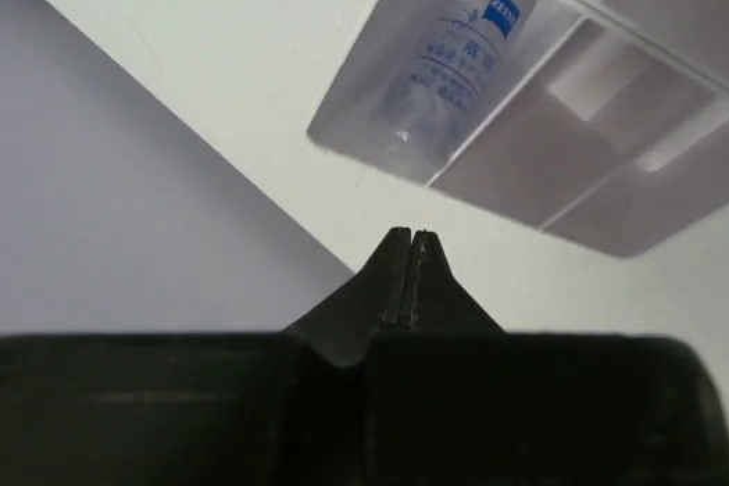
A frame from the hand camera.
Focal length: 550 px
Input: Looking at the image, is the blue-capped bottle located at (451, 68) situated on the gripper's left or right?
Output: right
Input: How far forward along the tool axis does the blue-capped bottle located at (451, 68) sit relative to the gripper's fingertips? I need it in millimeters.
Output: 76
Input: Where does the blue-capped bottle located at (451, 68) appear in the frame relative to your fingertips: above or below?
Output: above
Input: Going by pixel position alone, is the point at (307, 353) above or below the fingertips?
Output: below
